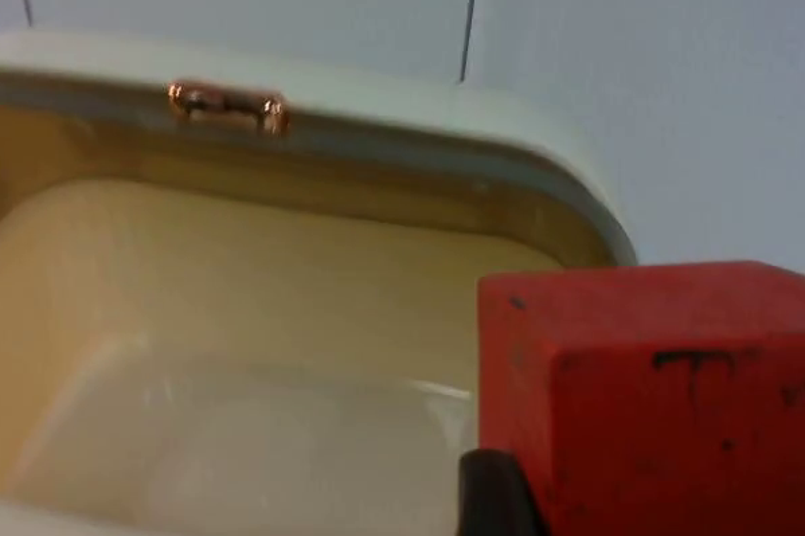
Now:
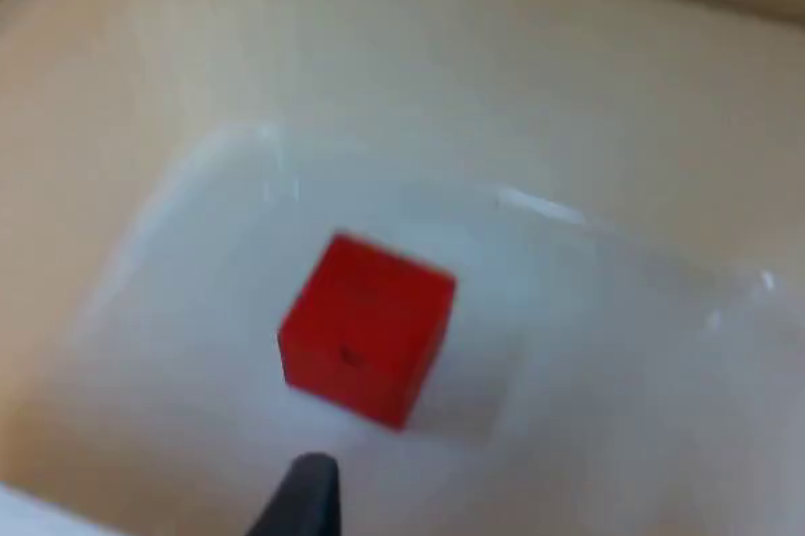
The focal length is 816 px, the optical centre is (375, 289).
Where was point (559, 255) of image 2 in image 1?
[344, 400]
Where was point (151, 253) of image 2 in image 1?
[52, 431]
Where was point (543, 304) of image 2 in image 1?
[334, 431]
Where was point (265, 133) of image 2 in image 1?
[135, 344]
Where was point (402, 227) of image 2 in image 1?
[235, 394]
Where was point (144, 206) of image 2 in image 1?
[47, 398]
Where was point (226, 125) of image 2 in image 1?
[106, 340]
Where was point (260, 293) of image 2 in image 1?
[133, 449]
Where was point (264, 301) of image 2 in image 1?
[136, 453]
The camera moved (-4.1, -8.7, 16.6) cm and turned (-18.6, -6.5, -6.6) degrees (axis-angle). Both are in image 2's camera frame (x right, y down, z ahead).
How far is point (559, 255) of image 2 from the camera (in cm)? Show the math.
In image 1: (344, 400)
Lens distortion: small
With the camera's turn undone = (344, 400) rotated by (18.6, 6.5, 6.6) degrees = (440, 134)
Parallax in y = 134 - 255 = -121 px
Pixels from centre = 134 - 289 = -155 px
Depth = (focal length * move down - pixels from centre * move ahead) / parallax = (816 * (-8.7) - (-155) * 16.6) / (-121) = (-7099.2 - (-2573)) / (-121) = -4526.2 / (-121) = 37.4 cm
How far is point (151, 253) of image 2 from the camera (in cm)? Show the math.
In image 1: (52, 431)
Lens distortion: small
With the camera's turn undone = (52, 431) rotated by (18.6, 6.5, 6.6) degrees = (156, 132)
Parallax in y = 132 - 253 = -121 px
Pixels from centre = 132 - 289 = -157 px
Depth = (focal length * move down - pixels from centre * move ahead) / parallax = (816 * (-8.7) - (-157) * 16.6) / (-121) = (-7099.2 - (-2606.2)) / (-121) = -4493 / (-121) = 37.1 cm
